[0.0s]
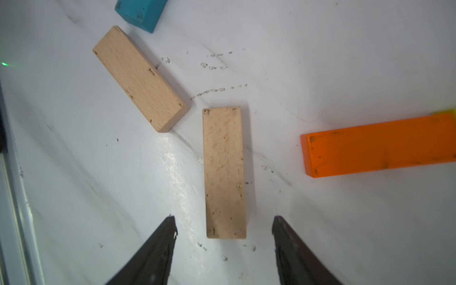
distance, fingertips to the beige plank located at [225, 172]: 33 mm
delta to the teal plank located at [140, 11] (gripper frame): left 66 mm, up 114 mm, forward 91 mm
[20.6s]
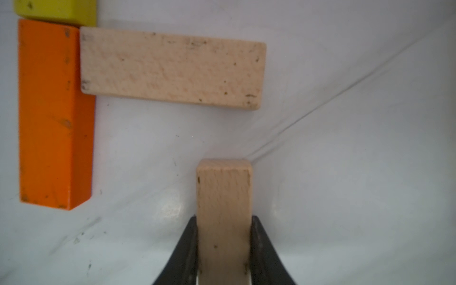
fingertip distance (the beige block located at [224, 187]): 34 mm
